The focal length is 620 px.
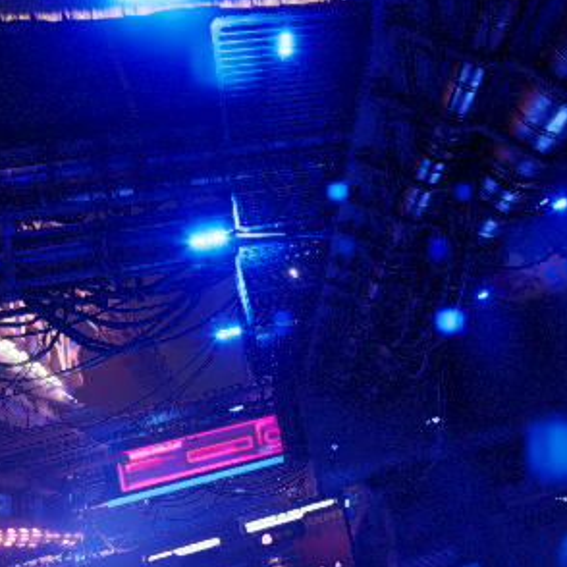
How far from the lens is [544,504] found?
2724cm

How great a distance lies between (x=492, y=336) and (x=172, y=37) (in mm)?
21468

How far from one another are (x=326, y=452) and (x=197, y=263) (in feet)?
42.6

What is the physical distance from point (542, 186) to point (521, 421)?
22.9 meters

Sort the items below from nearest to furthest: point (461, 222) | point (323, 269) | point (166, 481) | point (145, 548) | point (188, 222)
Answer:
1. point (461, 222)
2. point (323, 269)
3. point (188, 222)
4. point (166, 481)
5. point (145, 548)

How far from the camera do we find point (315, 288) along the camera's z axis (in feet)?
62.2

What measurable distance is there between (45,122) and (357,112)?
41.7 ft

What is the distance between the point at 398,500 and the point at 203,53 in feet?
68.1

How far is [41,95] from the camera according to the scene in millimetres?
18846

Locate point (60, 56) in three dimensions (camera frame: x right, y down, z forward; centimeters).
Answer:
(-583, -617, 1755)

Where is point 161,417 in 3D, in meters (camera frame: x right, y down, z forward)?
(-8.25, 9.42, 46.84)

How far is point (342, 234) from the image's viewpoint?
1483 centimetres

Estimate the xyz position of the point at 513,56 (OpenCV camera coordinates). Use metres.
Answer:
(3.21, -3.15, 7.98)

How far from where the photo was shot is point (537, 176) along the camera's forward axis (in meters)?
9.90

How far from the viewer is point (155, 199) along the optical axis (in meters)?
19.7

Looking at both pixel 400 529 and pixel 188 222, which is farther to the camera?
pixel 400 529

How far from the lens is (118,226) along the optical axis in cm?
2040

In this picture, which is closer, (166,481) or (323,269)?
(323,269)

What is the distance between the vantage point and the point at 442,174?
1100 cm

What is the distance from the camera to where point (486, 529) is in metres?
28.2

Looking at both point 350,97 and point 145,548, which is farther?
point 145,548

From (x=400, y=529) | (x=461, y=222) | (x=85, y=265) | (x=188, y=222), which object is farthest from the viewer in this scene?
(x=400, y=529)

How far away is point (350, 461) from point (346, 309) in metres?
11.7
